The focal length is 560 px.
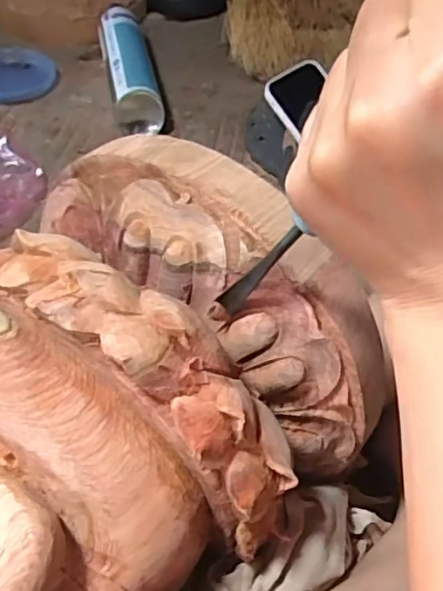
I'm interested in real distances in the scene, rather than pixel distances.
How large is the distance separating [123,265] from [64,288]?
6.1 centimetres

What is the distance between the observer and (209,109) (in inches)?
34.79

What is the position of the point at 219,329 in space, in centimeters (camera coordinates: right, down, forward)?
(-0.2, 2.0, 29.3)

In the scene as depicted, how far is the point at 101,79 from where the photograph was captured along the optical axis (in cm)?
92.2

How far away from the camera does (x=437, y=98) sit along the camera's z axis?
0.159 meters

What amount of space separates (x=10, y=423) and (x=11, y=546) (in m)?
0.054

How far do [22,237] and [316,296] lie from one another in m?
0.146

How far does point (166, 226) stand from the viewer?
0.294 meters

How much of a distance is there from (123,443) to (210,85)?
779 mm

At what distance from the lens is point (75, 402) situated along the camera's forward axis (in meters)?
0.244

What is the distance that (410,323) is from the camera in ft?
0.651

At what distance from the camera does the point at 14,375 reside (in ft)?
0.793

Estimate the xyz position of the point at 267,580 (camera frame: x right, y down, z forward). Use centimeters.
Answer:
(2.6, 16.1, 29.3)

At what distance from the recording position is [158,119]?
78.7 centimetres

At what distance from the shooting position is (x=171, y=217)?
292 mm

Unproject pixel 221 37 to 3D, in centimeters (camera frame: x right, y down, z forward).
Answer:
(-0.2, -41.3, 104.9)

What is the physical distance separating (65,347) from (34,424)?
3.9cm

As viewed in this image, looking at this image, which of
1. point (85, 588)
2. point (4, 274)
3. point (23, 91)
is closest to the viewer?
point (85, 588)

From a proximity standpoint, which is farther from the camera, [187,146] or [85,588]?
[187,146]

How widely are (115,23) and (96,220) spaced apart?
691 millimetres

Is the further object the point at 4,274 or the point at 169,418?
the point at 4,274

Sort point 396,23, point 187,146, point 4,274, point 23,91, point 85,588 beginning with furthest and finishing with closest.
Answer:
point 23,91
point 187,146
point 4,274
point 85,588
point 396,23
